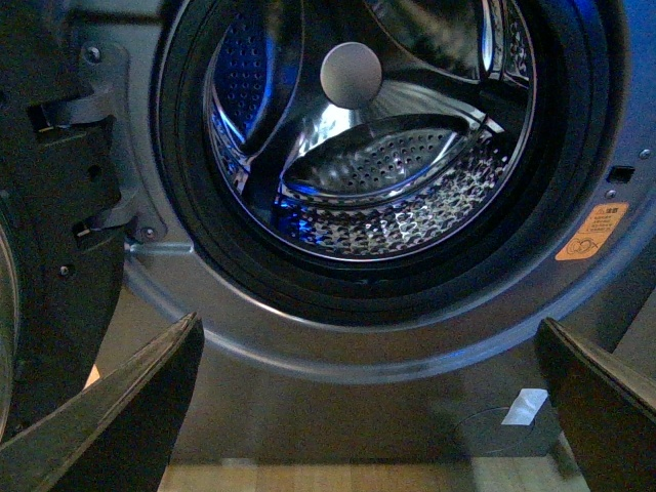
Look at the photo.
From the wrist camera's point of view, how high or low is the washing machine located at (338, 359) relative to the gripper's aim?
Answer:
27 centimetres down
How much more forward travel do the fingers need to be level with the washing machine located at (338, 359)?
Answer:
26 centimetres
